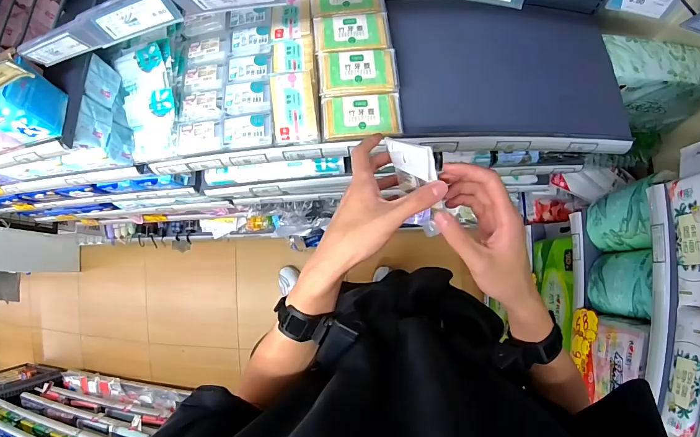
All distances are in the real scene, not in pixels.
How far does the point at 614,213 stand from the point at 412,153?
58.5 centimetres

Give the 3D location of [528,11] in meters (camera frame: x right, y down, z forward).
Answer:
(0.361, -0.398, 0.609)

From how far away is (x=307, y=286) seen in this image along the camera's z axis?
1.251ft

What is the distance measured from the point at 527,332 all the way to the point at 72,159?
2.430 ft

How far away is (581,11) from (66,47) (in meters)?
0.856

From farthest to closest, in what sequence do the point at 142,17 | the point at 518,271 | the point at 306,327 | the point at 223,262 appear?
1. the point at 223,262
2. the point at 306,327
3. the point at 518,271
4. the point at 142,17

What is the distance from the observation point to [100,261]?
1.652 m

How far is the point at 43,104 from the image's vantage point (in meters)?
0.368

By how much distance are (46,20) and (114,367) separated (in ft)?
5.757

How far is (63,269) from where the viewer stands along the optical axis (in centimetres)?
166.4

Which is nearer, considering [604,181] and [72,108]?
[72,108]

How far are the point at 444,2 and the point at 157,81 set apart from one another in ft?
1.702

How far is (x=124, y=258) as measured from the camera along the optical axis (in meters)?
1.642

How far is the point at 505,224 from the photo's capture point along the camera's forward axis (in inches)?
13.46

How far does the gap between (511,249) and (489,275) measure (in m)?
0.033

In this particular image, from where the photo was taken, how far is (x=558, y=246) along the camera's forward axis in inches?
38.37

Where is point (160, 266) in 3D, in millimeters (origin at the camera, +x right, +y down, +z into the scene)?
(-887, 225, 1641)

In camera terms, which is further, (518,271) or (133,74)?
(133,74)

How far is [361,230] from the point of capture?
369 mm

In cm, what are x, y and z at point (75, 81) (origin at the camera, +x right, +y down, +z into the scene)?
(-39.7, -21.3, 43.5)

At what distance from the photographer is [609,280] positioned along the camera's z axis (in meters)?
0.691

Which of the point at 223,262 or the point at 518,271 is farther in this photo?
the point at 223,262

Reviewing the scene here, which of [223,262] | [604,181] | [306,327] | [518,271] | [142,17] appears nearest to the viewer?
[142,17]
